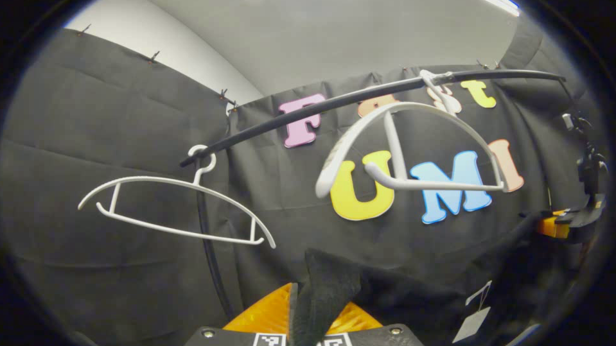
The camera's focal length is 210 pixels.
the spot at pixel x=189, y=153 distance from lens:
14.7 inches
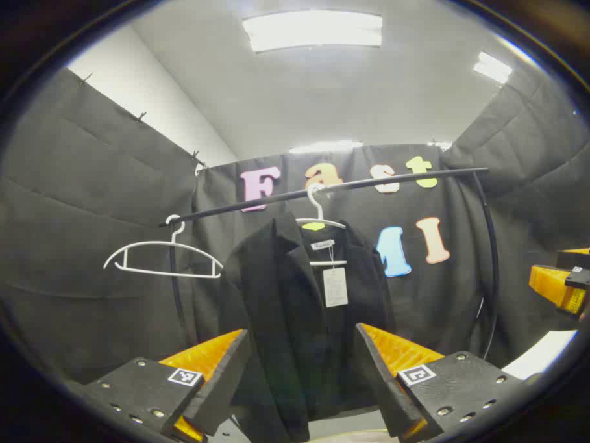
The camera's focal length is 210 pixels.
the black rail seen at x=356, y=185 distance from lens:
18.7 inches
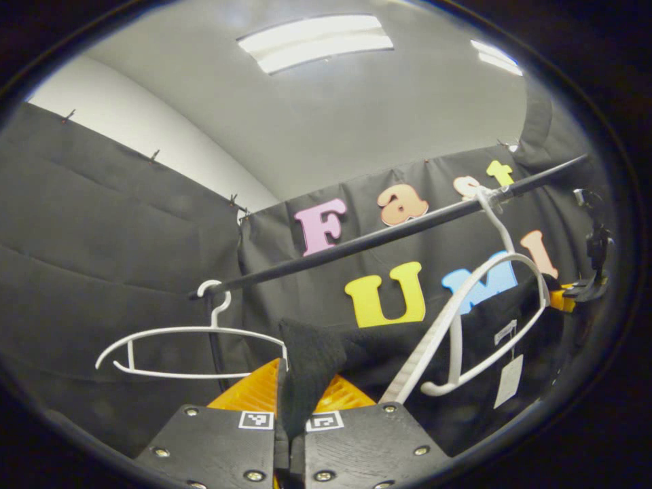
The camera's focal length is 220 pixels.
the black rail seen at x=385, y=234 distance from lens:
9.9 inches
